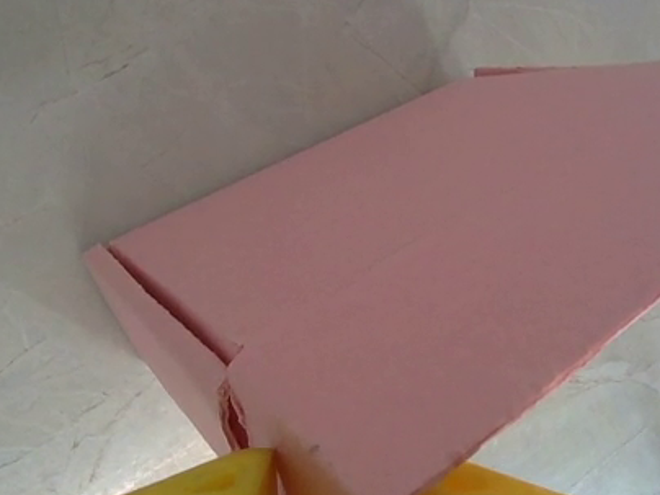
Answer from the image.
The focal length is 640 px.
How far is the point at x=48, y=272 from me, looking through this camera? (in inches) Somewhere near 7 in.
I'd like the distance from the camera to the point at x=518, y=240. (in inches) It's 4 in away.
Ranking the point at x=639, y=147 and the point at x=298, y=138 by distance from the camera, which comes out farther? That's the point at x=298, y=138.
